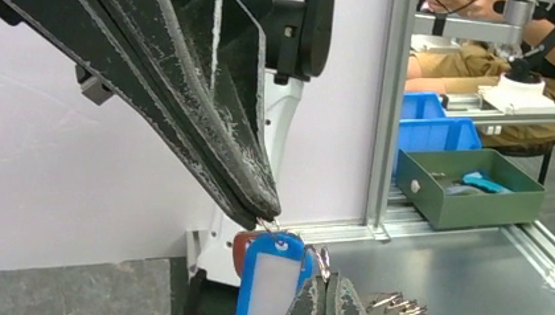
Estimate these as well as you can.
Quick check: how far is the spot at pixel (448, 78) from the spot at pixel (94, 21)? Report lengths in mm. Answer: 1513 mm
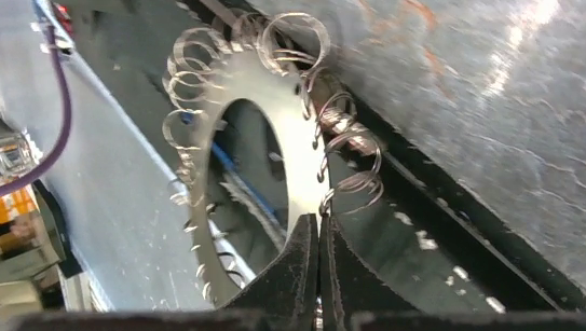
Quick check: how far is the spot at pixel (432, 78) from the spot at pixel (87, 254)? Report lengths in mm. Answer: 577 mm
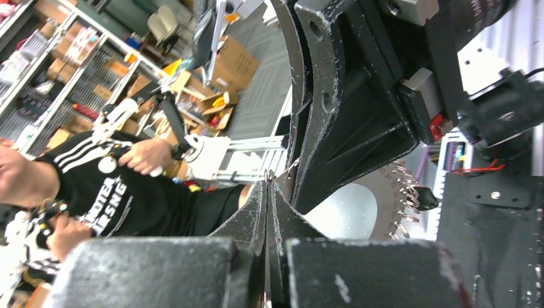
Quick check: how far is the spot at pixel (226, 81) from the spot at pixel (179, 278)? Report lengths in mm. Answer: 3120 mm
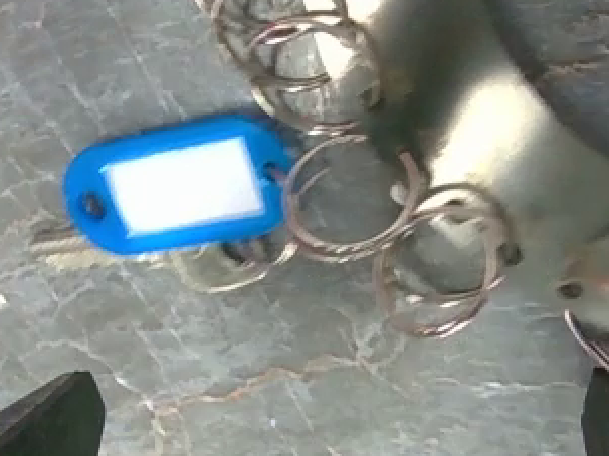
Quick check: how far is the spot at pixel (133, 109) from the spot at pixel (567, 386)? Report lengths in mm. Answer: 95 mm
